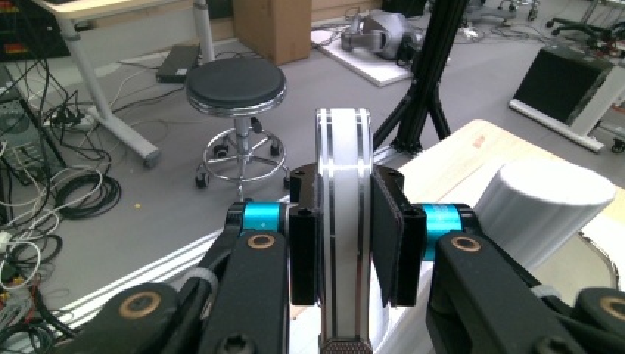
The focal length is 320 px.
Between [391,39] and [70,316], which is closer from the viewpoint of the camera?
[70,316]

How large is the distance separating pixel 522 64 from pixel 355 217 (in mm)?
2886

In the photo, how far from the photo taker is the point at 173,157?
136.8 centimetres

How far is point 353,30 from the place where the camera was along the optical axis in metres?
2.247

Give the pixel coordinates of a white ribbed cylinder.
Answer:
[547, 201]

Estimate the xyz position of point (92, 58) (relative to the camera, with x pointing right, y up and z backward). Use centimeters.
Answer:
(-95.1, 51.2, -136.7)

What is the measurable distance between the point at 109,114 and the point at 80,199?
43.5cm

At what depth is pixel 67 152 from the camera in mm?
1332

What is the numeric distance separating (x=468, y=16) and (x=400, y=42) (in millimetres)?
1241

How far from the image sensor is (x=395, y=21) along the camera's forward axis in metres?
2.093

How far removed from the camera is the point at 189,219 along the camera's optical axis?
1.145 metres

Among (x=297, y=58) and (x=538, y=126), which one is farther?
(x=297, y=58)

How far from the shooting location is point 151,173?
1.293 meters

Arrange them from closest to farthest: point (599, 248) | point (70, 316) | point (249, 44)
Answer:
point (599, 248) → point (70, 316) → point (249, 44)

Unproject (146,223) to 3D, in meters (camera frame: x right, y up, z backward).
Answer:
(-0.584, -0.162, -1.120)

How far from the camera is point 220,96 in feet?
3.074

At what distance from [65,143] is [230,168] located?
2.447 ft

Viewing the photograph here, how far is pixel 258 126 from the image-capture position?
1011 millimetres
